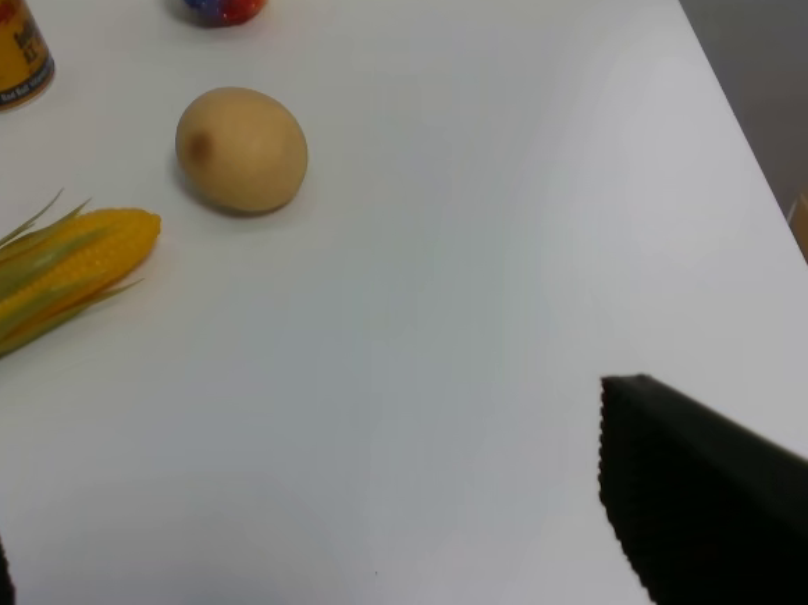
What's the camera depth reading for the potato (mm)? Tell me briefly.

441 mm from the camera.

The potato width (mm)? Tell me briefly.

Looks like 70 mm.

